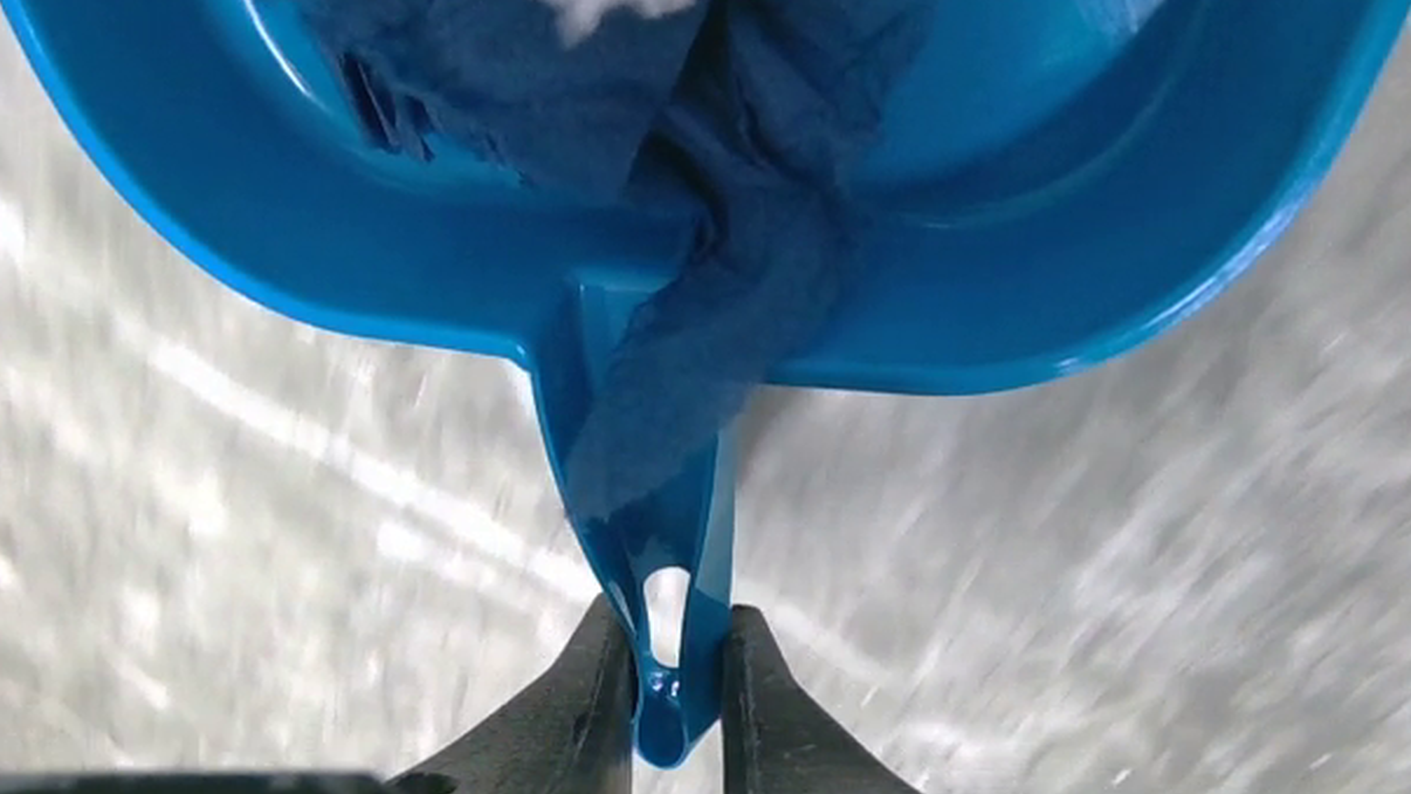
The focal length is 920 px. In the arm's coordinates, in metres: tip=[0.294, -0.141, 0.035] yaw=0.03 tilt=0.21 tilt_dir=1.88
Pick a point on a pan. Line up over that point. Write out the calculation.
Pan: at (1107, 204)
Going straight down, the gripper lands at: (692, 623)
Gap right in the picture ≈ 0.046 m
Gap up in the picture ≈ 0.073 m
Picture right, in the arm's axes = (cos(yaw), sin(yaw)) = (cos(0.03), sin(0.03)) = (1.000, 0.030)
Picture up, in the arm's axes = (-sin(yaw), cos(yaw)) = (-0.030, 1.000)
Move = gap right * picture right + gap up * picture up = 0.046 * (1.000, 0.030) + 0.073 * (-0.030, 1.000) = (0.044, 0.074) m
Goal = tip + move = (0.294, -0.141) + (0.044, 0.074) = (0.338, -0.067) m
Distance to move = sqrt(0.044^2 + 0.074^2) = 0.086 m
Lined up before the move (within 0.02 m)? 0.086 >= 0.02, so no
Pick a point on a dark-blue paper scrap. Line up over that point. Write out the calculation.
Dark-blue paper scrap: at (771, 261)
Going straight down, the gripper lands at: (692, 623)
Gap right in the picture ≈ 0.012 m
Gap up in the picture ≈ 0.068 m
Picture right, in the arm's axes = (cos(yaw), sin(yaw)) = (cos(0.03), sin(0.03)) = (1.000, 0.030)
Picture up, in the arm's axes = (-sin(yaw), cos(yaw)) = (-0.030, 1.000)
Move = gap right * picture right + gap up * picture up = 0.012 * (1.000, 0.030) + 0.068 * (-0.030, 1.000) = (0.010, 0.068) m
Goal = tip + move = (0.294, -0.141) + (0.010, 0.068) = (0.304, -0.073) m
Distance to move = sqrt(0.010^2 + 0.068^2) = 0.069 m
Lined up before the move (within 0.02 m)? 0.069 >= 0.02, so no
